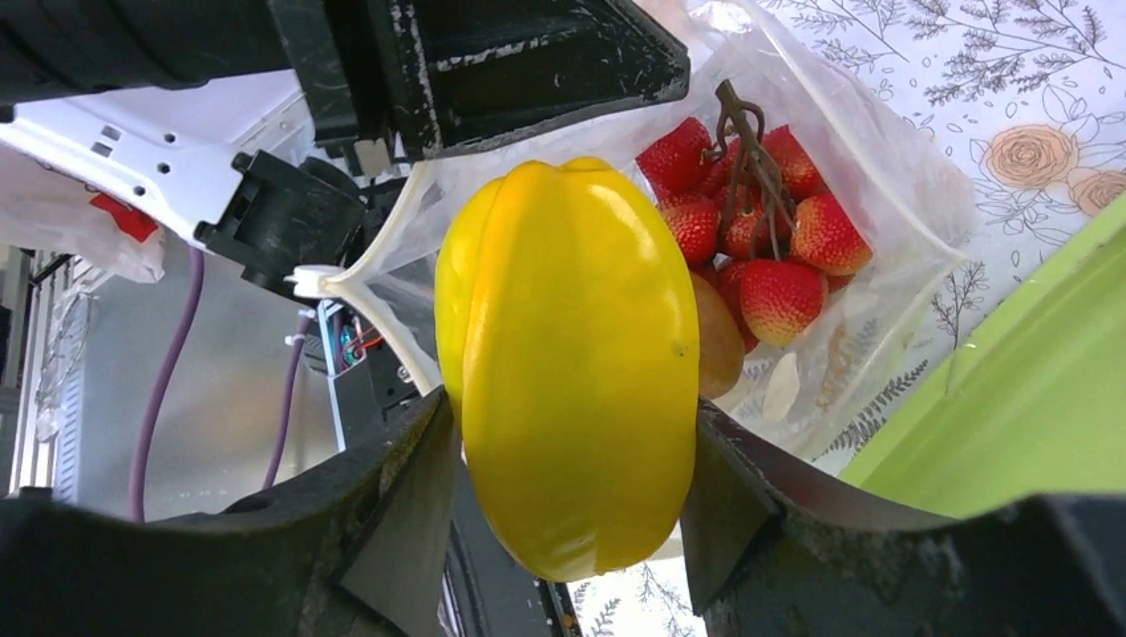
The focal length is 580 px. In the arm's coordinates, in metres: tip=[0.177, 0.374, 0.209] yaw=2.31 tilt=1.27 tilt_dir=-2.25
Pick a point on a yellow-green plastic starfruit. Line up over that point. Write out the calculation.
Yellow-green plastic starfruit: pixel (564, 299)
Going straight down, the gripper lands at: (565, 395)
Offset right in the image ≈ 0.021 m
Offset up in the image ≈ 0.007 m
Image right, in the arm's axes = (cos(yaw), sin(yaw)) = (cos(2.31), sin(2.31)) = (-0.674, 0.739)
Image up, in the arm's axes = (-sin(yaw), cos(yaw)) = (-0.739, -0.674)
Move = offset right × image right + offset up × image up = 0.021 × (-0.674, 0.739) + 0.007 × (-0.739, -0.674) = (-0.019, 0.011) m
New position = tip + move = (0.177, 0.374) + (-0.019, 0.011) = (0.158, 0.385) m
Length of the move = √((-0.019)² + 0.011²) = 0.022 m
Lined up before moving (within 0.02 m)? 0.022 ≥ 0.02, so no
